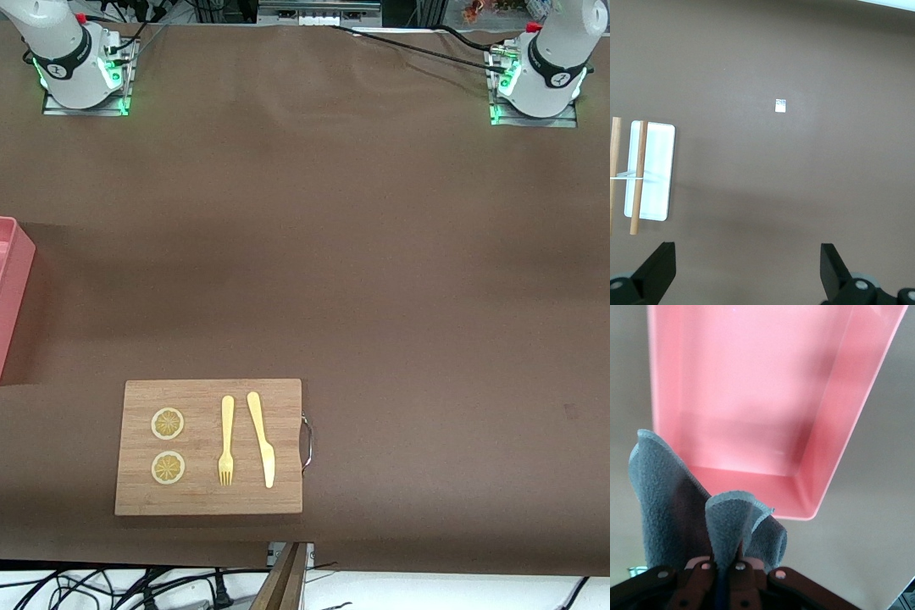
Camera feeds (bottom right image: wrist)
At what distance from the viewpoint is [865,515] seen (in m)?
0.548

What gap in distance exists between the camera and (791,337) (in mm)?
341

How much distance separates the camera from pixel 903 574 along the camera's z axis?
2.277 feet

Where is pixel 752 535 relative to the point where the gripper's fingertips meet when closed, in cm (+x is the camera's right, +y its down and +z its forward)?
(1.4, -0.5, 1.1)

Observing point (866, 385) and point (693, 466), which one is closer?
point (866, 385)

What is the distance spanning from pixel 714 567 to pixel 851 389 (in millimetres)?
282

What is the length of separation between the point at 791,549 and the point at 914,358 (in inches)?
17.82

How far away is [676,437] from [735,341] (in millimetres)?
174

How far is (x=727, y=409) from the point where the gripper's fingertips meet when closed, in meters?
0.266

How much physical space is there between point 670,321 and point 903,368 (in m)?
0.334

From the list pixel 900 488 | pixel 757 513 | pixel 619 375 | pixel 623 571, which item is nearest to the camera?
pixel 757 513

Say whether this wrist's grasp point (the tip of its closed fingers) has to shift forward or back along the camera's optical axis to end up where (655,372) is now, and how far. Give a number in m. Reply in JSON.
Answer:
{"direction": "forward", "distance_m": 0.091}

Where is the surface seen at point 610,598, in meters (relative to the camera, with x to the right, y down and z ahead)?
(-0.058, 0.054, 0.089)

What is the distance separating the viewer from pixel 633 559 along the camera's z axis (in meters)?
0.568

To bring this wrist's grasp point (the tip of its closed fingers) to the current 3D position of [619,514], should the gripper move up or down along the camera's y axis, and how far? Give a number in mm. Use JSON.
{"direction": "down", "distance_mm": 57}

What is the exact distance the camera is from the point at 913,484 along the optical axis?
51.0 cm

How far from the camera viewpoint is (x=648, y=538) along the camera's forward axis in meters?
0.148

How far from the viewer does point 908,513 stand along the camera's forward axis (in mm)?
556

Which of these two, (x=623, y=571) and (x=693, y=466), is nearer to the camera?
(x=693, y=466)

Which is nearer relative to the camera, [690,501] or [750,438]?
[690,501]

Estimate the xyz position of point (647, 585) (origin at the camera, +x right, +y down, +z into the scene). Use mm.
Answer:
(-48, 53, 98)

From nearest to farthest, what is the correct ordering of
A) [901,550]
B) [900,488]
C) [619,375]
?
[619,375], [900,488], [901,550]

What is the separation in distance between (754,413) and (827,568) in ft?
1.559

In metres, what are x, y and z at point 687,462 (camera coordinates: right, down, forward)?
(-0.135, 0.010, 0.437)

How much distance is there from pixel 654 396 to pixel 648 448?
0.133m

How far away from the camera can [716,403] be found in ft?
1.251

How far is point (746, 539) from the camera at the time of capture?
145mm
